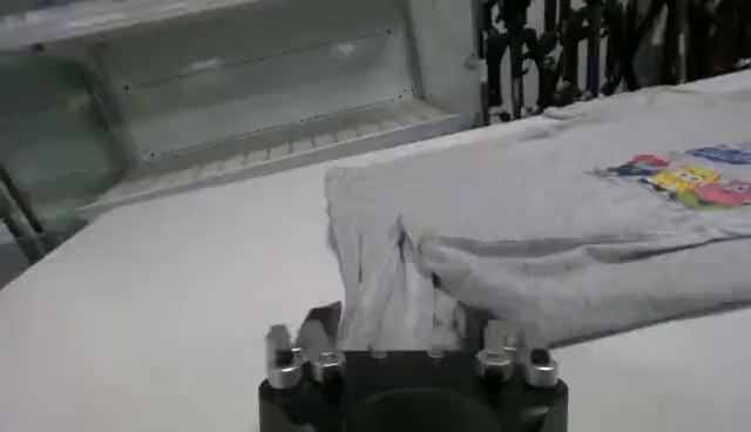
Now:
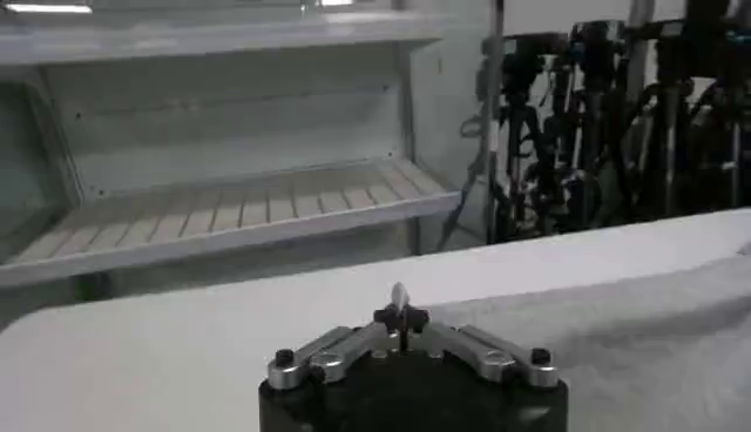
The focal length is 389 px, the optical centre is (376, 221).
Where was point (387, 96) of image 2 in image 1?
[392, 39]
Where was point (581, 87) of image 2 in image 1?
[583, 4]
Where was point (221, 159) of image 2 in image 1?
[248, 115]
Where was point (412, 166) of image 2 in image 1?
[420, 102]
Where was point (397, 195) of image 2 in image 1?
[403, 123]
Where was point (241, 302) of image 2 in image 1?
[262, 184]
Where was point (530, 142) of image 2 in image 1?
[530, 61]
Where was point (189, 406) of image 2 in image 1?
[225, 230]
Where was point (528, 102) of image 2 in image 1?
[527, 25]
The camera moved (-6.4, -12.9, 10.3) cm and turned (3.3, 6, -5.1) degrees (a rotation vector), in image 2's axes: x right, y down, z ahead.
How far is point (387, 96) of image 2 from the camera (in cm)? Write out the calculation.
Same point in image 1: (392, 39)
Lens distortion: small
Corrected for the turn = (392, 39) rotated by (-3.3, -6, 5.1) degrees = (366, 66)
Disparity in y = 66 − 96 = -30 px
Pixels from centre = 66 − 221 = -155 px
Depth = (focal length × move down − pixels from centre × move ahead) / disparity = (389 × (-12.9) − (-155) × 10.3) / (-30) = (-5018.1 − (-1596.5)) / (-30) = -3421.6 / (-30) = 114.1 cm
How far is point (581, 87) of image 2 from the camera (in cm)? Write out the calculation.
Same point in image 1: (583, 4)
Lens distortion: small
Corrected for the turn = (583, 4) rotated by (-3.3, -6, 5.1) degrees = (544, 58)
Disparity in x = 544 − 581 = -37 px
Pixels from centre = 544 − 376 = 168 px
Depth = (focal length × move right − pixels from centre × move ahead) / disparity = (389 × (-6.4) − 168 × 10.3) / (-37) = (-2489.6 − 1730.4) / (-37) = -4220 / (-37) = 114.1 cm
